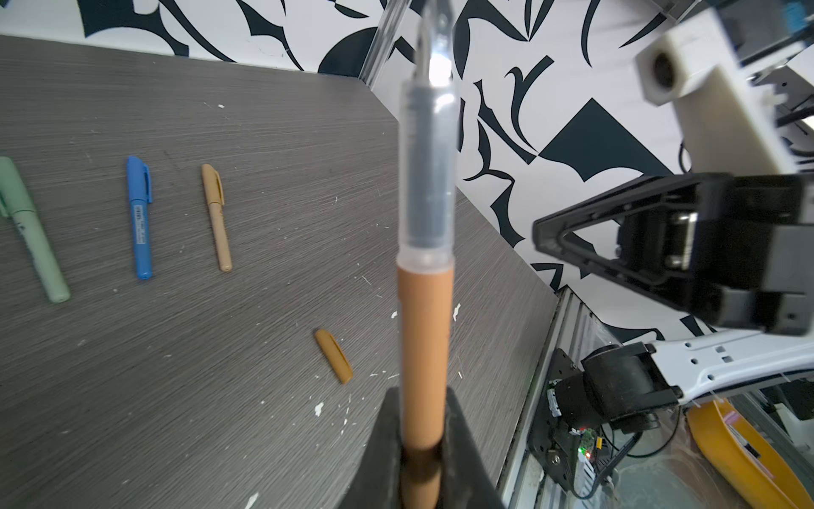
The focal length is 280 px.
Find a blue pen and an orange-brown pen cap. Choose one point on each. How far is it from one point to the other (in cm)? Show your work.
Blue pen: pixel (140, 186), depth ≈ 28.7 cm
Orange-brown pen cap: pixel (329, 345), depth ≈ 29.8 cm
Gap across the image ≈ 24.3 cm
Depth gap = 29.8 − 28.7 = 1.1 cm
Straight-line distance = √(gap across the image² + depth gap²) = √(24.3² + 1.1²) = 24.3 cm
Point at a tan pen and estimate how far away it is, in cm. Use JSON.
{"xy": [213, 188], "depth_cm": 32.9}
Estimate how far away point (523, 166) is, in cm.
65.1
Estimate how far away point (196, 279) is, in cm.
27.6
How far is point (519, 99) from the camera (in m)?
0.61
